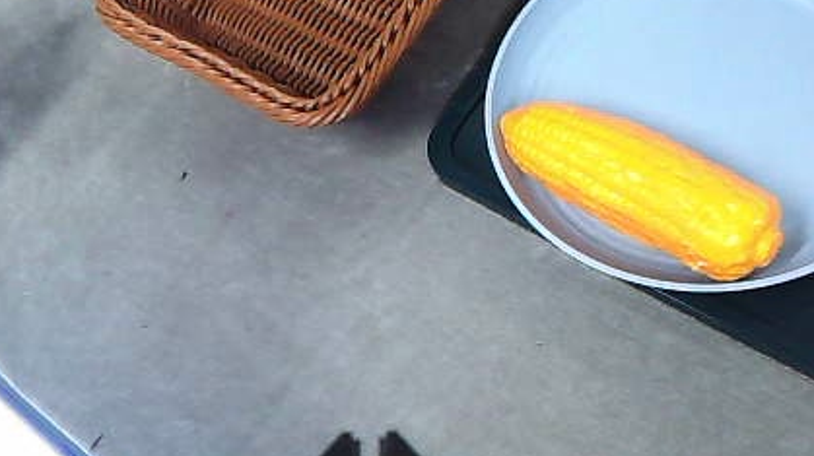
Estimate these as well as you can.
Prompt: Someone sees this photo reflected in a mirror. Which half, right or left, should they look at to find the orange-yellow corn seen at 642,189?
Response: Left.

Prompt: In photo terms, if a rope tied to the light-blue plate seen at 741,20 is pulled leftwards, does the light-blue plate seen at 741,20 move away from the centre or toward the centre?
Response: Toward the centre.

